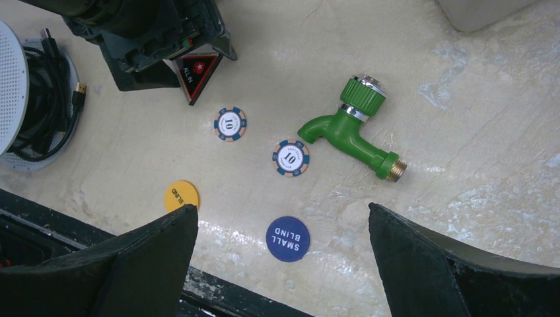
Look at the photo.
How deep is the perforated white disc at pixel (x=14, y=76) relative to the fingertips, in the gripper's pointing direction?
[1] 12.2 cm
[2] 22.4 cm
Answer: 2
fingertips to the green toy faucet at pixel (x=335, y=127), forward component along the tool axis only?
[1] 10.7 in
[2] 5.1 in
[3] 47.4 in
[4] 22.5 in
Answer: 2
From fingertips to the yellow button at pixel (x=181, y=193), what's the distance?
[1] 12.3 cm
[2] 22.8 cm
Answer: 2
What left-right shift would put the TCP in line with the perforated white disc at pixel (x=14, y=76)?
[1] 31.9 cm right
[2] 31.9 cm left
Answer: 2
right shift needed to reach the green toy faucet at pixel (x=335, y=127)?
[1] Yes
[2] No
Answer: 1
